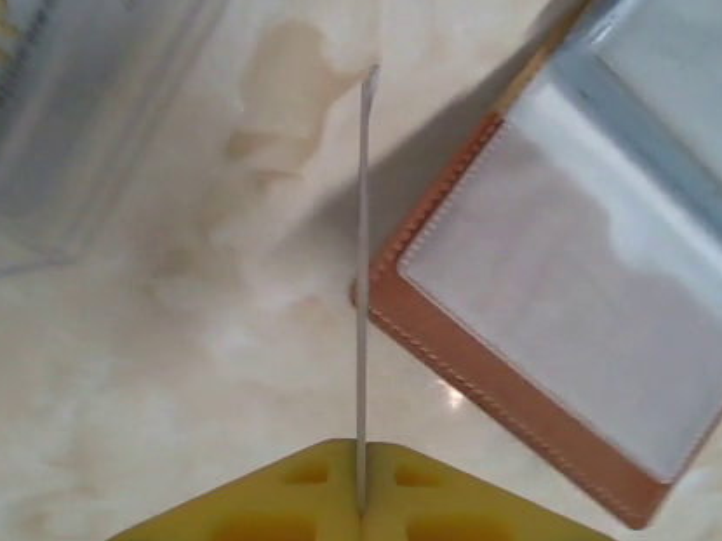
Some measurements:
The camera is separated from pixel (361, 526) by 7 cm.
From where the picture was taken, pixel (411, 253) is about 16 cm away.
The distance from the camera to pixel (227, 146) comes out to 17 cm.
The depth at pixel (274, 474) is 8 cm.
